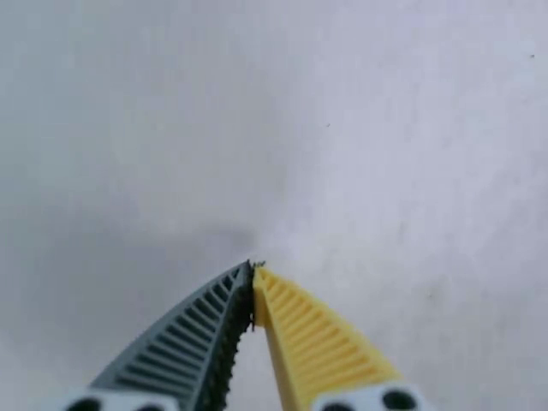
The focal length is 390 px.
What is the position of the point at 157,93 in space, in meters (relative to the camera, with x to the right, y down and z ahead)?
(-0.041, -0.040, 0.137)

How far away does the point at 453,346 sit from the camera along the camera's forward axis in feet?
0.463

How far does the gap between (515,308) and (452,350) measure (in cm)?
2.7

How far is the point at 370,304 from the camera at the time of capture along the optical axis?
0.141m

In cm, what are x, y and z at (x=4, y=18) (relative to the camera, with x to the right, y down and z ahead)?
(-9.5, -6.7, 13.5)

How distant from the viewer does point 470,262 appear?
13.9cm

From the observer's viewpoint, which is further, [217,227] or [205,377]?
[217,227]

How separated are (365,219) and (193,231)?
62mm

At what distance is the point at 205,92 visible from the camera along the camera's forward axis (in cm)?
13.6

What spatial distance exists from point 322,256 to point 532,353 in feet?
0.277

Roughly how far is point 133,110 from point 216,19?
0.043m

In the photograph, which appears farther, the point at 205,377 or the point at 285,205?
the point at 285,205

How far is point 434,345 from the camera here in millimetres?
141

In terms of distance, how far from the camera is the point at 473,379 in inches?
5.59

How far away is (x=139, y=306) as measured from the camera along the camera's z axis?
142 millimetres

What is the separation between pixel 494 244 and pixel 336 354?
82 mm

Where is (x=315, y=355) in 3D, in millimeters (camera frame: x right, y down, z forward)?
(10, 35, 92)

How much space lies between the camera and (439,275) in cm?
13.9

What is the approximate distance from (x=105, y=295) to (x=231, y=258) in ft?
0.158

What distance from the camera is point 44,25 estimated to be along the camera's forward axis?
0.444ft
